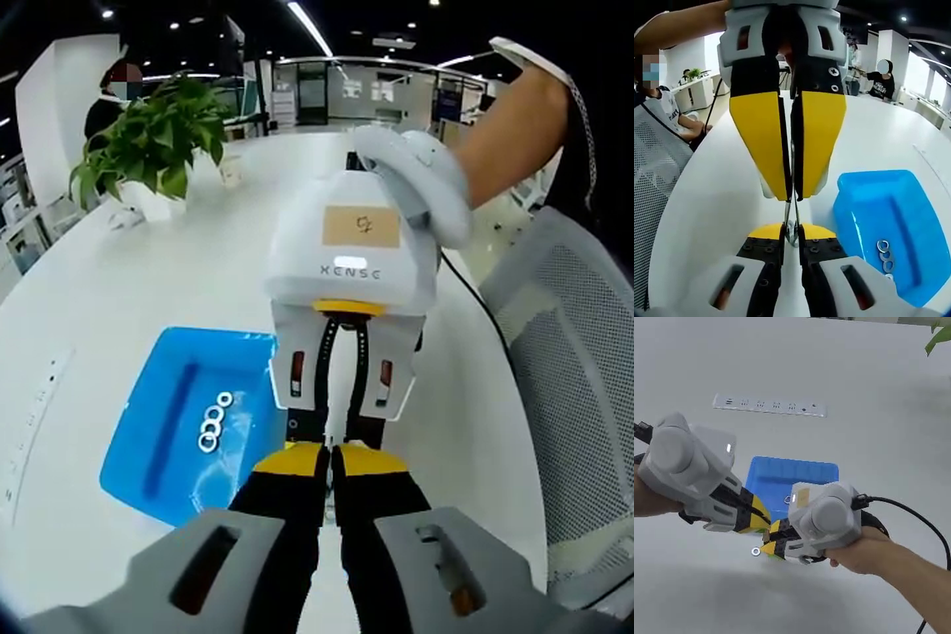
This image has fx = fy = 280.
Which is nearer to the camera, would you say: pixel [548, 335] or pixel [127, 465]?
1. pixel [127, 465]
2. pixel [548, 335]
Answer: 1
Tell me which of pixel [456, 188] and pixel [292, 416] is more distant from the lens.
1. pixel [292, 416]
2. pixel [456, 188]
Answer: 1
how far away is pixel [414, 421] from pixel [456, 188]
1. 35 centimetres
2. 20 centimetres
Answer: 2
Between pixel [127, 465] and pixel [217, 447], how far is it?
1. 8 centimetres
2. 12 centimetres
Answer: 1
